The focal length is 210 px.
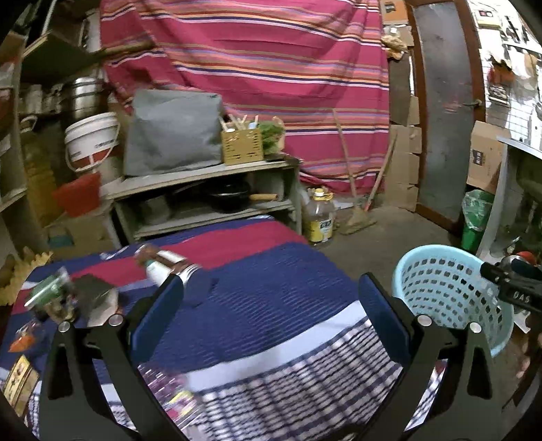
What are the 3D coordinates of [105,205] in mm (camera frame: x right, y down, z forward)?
(-615, -53, 622)

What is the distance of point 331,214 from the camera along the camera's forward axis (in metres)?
1.209

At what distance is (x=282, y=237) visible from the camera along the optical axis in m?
0.408

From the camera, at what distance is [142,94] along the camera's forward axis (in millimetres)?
661

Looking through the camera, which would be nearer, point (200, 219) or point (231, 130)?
point (231, 130)

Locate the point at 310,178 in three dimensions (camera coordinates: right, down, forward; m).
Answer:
(0.255, -0.269, 1.333)

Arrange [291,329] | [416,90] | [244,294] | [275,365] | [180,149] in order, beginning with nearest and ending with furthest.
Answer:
1. [275,365]
2. [291,329]
3. [244,294]
4. [180,149]
5. [416,90]

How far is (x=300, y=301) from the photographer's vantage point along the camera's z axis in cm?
26.7

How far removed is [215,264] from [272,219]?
185 mm

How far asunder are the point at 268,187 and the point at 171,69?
801 mm

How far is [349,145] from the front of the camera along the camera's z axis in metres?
1.338

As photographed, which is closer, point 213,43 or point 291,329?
point 291,329

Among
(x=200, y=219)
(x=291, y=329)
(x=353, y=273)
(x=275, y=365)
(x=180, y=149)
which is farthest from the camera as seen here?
(x=353, y=273)

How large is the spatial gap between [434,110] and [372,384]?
5.623ft

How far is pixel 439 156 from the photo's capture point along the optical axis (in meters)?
1.163

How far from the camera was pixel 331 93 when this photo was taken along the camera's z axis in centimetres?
116.4

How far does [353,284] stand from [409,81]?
173.0 centimetres

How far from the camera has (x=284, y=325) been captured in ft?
0.777

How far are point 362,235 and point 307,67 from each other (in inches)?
43.69

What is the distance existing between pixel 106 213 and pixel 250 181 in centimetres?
63.7

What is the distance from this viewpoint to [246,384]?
170 mm

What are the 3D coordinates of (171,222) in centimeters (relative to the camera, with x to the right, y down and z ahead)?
(-42.1, 1.1, 83.9)

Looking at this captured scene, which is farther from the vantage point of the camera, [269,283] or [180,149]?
[180,149]
